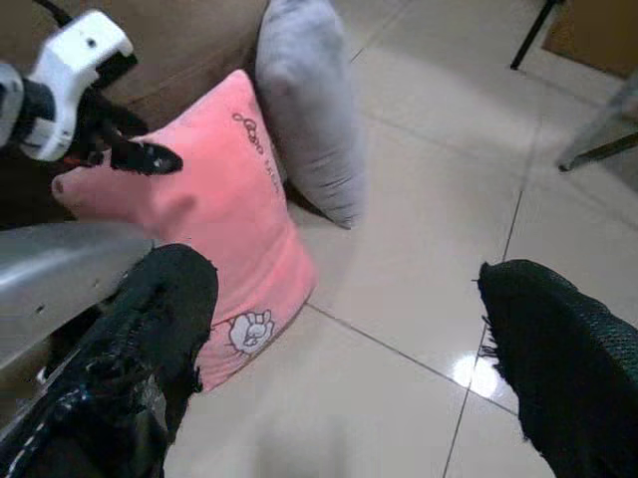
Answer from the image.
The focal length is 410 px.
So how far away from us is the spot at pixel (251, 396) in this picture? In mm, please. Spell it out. Six hundred thirty-eight millimetres.
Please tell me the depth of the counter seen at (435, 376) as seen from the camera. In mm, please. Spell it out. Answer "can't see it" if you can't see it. can't see it
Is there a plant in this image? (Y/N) N.
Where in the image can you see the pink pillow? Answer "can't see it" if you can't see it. (214, 224)
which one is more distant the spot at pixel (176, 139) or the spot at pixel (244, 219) The spot at pixel (244, 219).
